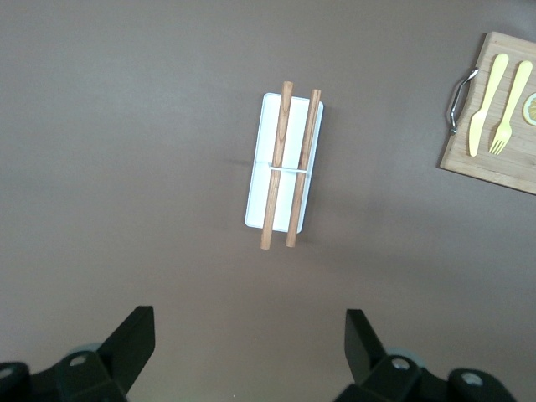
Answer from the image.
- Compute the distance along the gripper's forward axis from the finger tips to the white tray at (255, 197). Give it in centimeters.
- ~42.7 centimeters.
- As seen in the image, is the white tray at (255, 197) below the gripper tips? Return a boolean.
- False.
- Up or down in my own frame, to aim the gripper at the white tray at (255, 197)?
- Up.
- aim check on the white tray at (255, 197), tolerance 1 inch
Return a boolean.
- False
